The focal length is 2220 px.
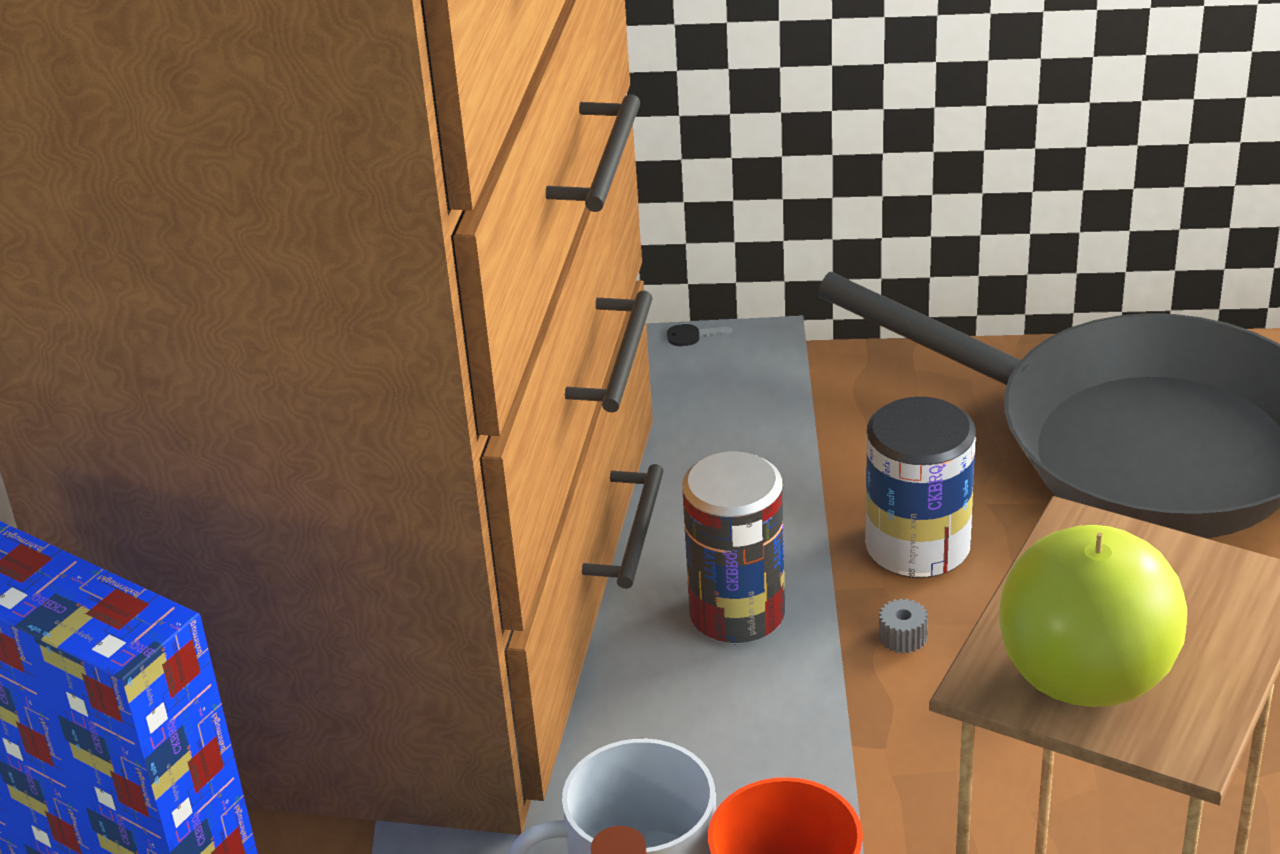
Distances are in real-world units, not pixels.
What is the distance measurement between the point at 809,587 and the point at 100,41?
0.679 m

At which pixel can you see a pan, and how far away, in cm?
[1129, 410], 169.1 cm

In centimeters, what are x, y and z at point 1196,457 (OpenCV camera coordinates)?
(41.1, 2.3, 164.2)

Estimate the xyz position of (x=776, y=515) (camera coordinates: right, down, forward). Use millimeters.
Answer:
(90, 58, 1462)

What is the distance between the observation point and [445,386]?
1179 mm

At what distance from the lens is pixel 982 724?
101.4cm

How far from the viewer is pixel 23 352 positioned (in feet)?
3.996

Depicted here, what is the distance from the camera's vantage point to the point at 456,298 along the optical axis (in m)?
1.152

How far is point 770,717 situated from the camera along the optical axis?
146.1cm

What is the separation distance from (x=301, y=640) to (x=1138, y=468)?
2.155 feet

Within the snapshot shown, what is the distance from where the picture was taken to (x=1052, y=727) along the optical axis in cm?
100.3

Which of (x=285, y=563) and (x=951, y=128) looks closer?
(x=285, y=563)

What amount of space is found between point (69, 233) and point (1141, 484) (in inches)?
32.28

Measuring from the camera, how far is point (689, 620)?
153.8 centimetres

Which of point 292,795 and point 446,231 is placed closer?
point 446,231

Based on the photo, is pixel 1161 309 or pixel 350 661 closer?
pixel 350 661

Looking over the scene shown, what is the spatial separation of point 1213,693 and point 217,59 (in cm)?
55.8

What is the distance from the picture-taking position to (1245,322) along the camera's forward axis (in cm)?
201.1
